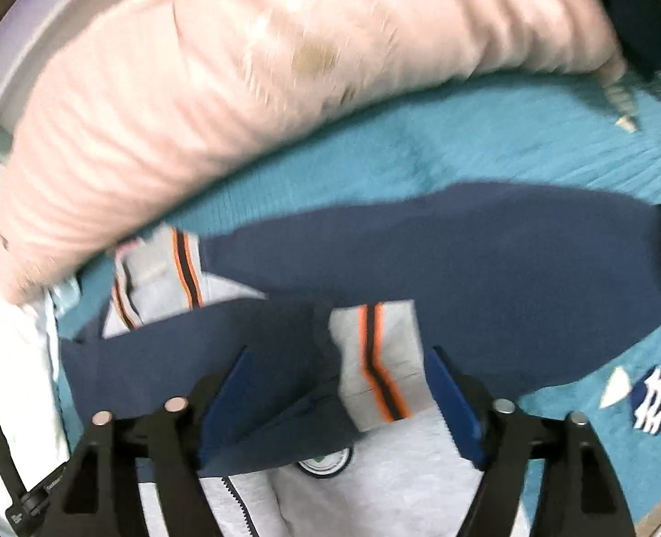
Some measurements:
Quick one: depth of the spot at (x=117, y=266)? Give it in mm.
261 mm
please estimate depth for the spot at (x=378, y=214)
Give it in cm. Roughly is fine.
21 cm
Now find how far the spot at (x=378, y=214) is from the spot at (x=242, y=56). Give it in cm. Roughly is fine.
16 cm
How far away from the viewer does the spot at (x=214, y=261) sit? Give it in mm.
233 mm
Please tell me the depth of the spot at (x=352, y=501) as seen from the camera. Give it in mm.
149 mm
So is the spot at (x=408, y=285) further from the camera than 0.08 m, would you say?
yep
